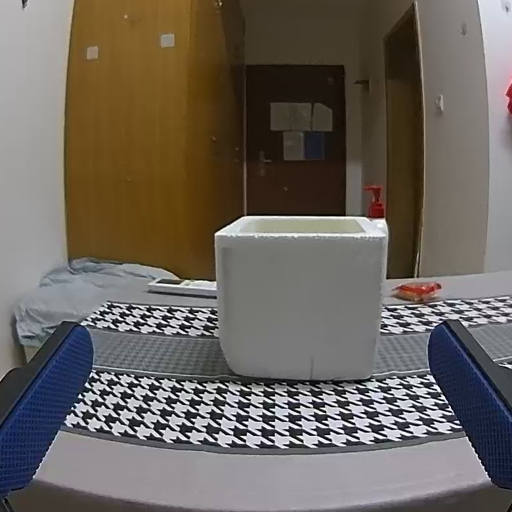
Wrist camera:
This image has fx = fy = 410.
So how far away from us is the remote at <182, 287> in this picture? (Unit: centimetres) 72.5 cm.
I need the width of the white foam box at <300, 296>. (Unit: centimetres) 17.2 cm.
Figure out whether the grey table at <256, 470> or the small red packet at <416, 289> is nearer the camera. The grey table.
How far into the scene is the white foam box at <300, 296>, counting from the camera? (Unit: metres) 0.403 m.
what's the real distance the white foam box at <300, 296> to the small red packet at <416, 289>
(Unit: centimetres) 35.0 cm.
